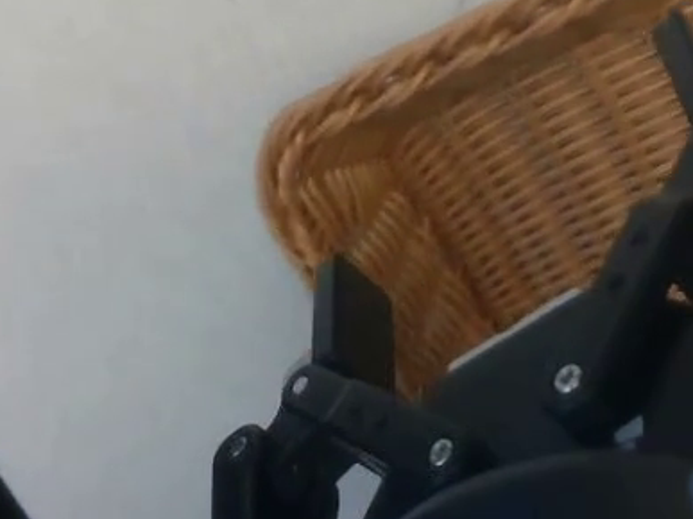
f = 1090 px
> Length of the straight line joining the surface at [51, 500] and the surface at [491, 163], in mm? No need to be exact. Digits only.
301
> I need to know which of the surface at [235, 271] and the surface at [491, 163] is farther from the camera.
surface at [235, 271]
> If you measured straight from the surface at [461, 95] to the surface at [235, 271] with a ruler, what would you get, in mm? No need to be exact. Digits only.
134
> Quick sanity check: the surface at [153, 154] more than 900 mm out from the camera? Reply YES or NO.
NO
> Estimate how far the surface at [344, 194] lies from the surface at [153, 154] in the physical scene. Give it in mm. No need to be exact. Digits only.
99
